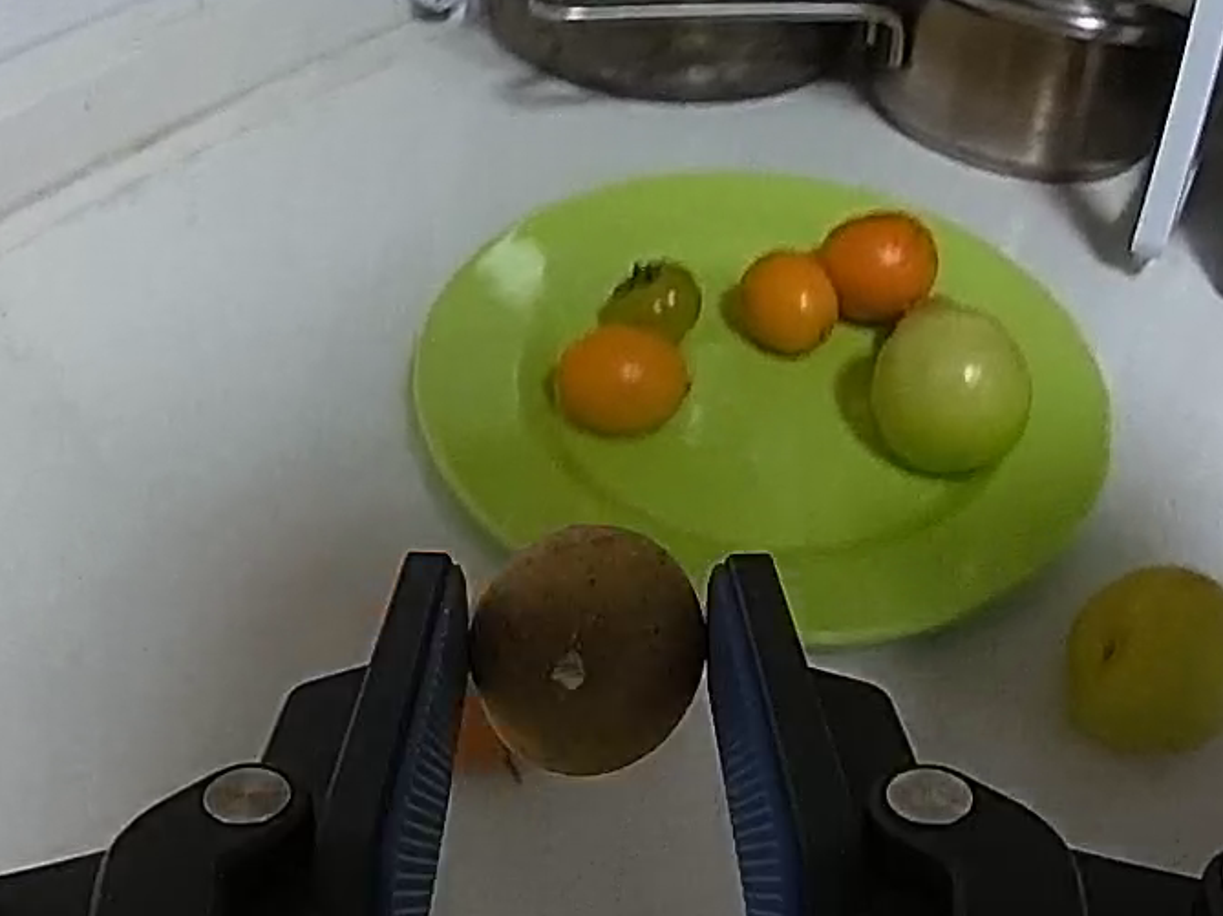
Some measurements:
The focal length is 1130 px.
Judging by the image, how wide do you think the orange at (622, 373) is? Spell it out.
=> Four centimetres
Find the distance between the lime green plate at (776, 465) and the camera. Spell it out.
=> Thirty-three centimetres
